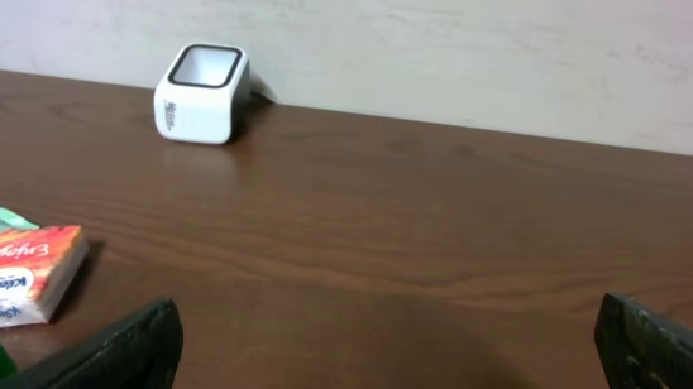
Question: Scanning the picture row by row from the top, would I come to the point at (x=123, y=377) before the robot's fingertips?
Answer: no

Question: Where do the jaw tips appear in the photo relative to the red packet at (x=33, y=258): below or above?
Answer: below

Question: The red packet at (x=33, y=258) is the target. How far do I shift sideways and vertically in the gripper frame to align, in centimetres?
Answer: 23.1 cm left, then 8.6 cm down

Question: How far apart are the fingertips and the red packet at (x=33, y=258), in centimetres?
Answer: about 28.9 cm

